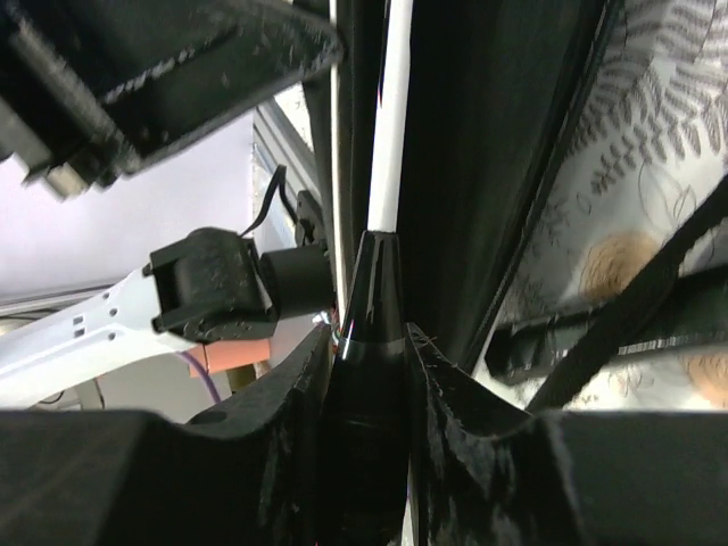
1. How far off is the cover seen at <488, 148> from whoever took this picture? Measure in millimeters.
155 millimeters, roughly.
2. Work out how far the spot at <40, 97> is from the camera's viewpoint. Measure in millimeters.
Roughly 138 millimeters.
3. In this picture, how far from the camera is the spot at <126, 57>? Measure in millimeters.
Maybe 141 millimeters.
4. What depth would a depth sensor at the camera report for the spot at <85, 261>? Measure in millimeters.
The depth is 626 millimeters.
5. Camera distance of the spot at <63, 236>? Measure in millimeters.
The depth is 587 millimeters.
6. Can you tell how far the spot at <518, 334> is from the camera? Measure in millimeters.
The depth is 192 millimeters.
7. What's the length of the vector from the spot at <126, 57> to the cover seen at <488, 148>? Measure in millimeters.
The distance is about 123 millimeters.
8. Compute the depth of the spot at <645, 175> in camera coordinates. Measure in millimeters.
I'd estimate 153 millimeters.
